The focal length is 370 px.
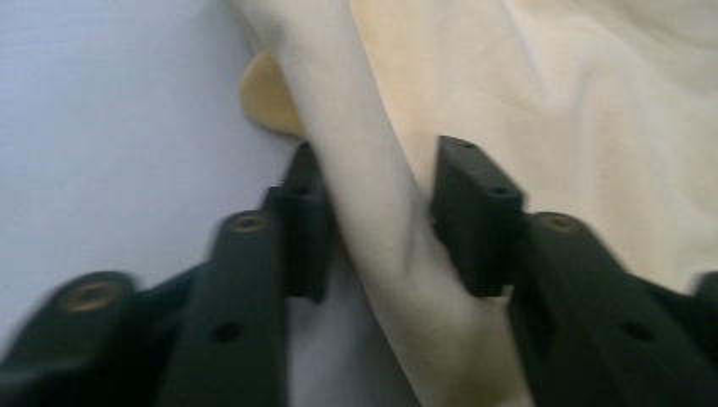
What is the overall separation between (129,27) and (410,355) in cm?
13.1

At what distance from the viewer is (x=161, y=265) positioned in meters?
0.10

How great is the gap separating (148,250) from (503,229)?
0.09 metres

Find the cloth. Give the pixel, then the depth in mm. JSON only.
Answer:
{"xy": [373, 170], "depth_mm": 91}

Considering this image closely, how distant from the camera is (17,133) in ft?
0.34

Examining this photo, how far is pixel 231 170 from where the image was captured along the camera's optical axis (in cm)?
10.9

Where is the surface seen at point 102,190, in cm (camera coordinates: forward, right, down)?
(10.2, -7.2, -0.4)

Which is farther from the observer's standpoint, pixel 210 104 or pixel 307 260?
pixel 210 104

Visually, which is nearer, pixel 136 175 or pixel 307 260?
pixel 307 260

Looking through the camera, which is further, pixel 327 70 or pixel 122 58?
pixel 122 58

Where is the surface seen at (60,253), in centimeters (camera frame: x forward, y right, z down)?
(9.6, -7.9, 1.3)

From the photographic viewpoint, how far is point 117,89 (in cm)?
11.1

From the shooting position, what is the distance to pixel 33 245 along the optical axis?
0.313ft

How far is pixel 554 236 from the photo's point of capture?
0.07 m

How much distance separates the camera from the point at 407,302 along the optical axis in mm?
87

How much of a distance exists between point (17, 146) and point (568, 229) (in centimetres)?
14.3

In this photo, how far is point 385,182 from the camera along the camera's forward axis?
0.09 metres
